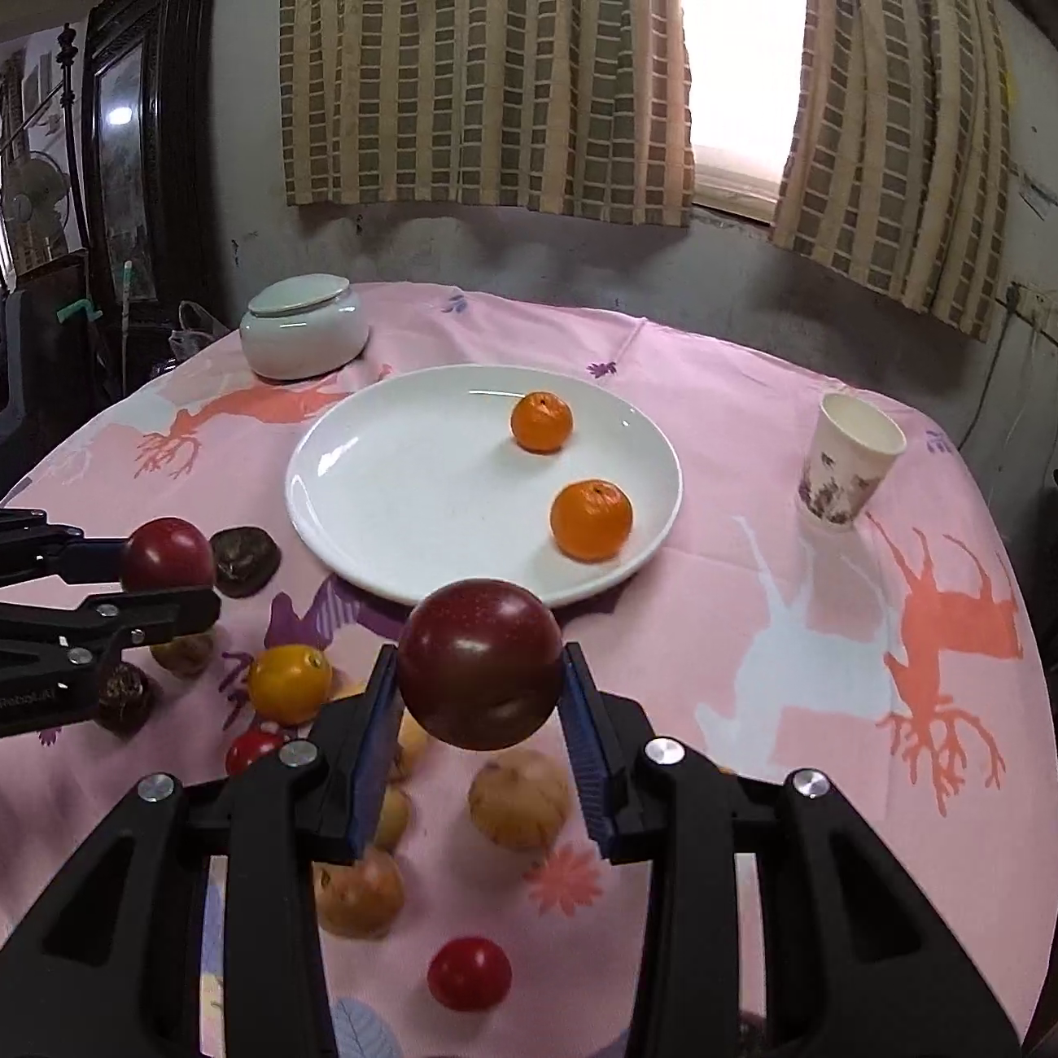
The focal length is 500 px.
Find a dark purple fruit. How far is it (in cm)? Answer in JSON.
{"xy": [478, 644], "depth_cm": 10.2}
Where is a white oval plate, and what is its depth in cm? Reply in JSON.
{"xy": [415, 490], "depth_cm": 33.4}
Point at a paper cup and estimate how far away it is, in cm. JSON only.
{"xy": [858, 442], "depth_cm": 24.6}
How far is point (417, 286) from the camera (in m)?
0.621
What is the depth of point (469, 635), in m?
0.103
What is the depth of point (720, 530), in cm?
30.8
